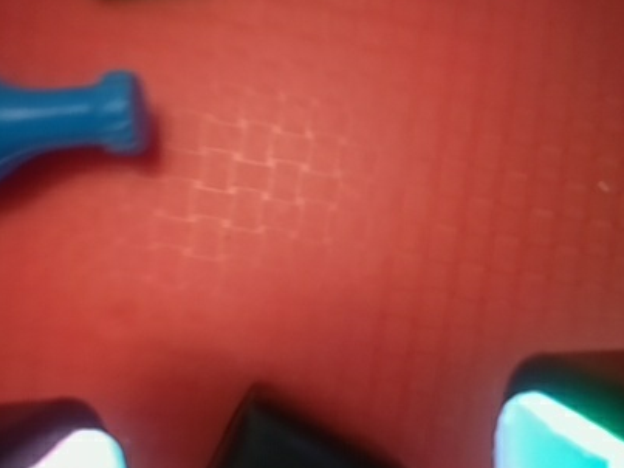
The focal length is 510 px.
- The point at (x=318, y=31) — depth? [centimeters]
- 15.0 cm.
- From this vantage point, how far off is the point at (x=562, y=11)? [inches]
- 6.1 in.
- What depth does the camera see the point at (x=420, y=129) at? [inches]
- 5.9 in.
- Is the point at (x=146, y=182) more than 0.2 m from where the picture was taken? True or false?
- False.
